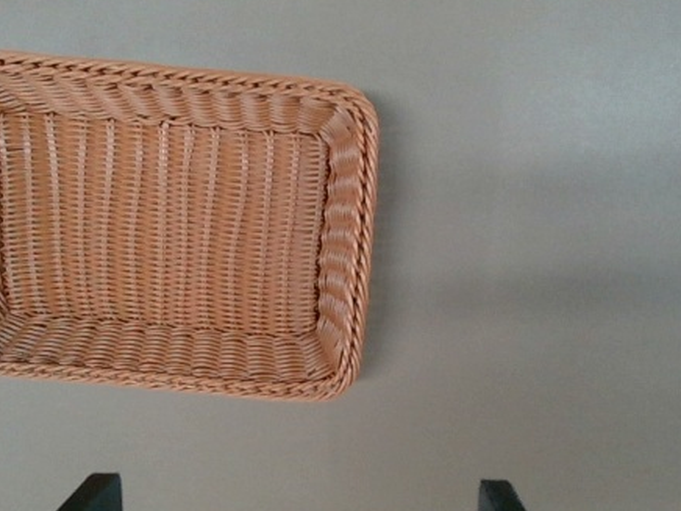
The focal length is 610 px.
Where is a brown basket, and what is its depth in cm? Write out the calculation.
Position in the image: (131, 222)
Endpoints: (120, 383), (147, 64)
Apparent size = √((147 − 120)² + (383 − 64)²) = 320 px
Actual size ≈ 24.6 cm
Distance = focal length × actual size ÷ apparent size = 610 × 24.6 ÷ 320 = 46.9 cm
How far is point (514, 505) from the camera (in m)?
0.135
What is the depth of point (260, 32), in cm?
48.6
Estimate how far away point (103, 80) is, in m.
0.439
